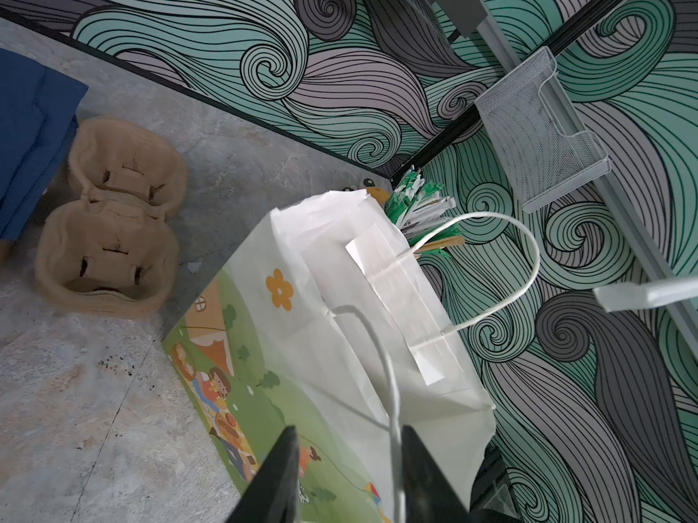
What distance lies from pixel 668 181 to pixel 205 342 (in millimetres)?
767

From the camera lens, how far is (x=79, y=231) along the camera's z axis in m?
0.290

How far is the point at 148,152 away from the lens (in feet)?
1.214

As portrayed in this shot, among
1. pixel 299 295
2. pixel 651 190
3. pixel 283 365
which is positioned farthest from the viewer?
pixel 651 190

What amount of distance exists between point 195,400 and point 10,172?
0.263 metres

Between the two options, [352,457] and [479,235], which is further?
[479,235]

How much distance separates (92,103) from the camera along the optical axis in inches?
15.94

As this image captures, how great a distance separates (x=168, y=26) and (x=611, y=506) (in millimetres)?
1098

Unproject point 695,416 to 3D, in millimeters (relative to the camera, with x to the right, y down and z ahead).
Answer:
(570, 238, 477)

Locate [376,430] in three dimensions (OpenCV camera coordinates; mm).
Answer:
(15, 91, 166)

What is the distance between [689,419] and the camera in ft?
1.581

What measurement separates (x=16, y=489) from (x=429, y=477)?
1.162ft

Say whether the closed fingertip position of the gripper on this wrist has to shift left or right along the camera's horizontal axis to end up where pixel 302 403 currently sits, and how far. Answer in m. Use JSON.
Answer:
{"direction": "left", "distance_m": 0.032}

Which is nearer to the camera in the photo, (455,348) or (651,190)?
(455,348)

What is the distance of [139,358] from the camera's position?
31.9 cm

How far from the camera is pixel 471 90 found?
73.5 cm

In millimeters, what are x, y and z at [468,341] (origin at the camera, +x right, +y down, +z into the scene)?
(308, 195, 754)

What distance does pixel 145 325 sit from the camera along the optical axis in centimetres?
33.5

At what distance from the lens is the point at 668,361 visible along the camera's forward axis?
0.504 meters

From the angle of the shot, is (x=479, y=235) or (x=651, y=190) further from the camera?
(x=479, y=235)

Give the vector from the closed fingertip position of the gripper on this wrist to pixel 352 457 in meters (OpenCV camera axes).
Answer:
(0.003, 0.059, 0.084)

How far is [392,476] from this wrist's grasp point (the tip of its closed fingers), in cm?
10.3

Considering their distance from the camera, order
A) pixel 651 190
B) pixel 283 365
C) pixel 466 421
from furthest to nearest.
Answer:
pixel 651 190, pixel 466 421, pixel 283 365

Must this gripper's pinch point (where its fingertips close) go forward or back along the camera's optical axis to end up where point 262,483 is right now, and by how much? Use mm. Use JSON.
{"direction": "back", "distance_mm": 26}

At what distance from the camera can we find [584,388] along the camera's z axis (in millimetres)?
582

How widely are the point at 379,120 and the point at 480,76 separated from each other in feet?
0.826

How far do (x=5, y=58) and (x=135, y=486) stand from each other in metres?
0.405
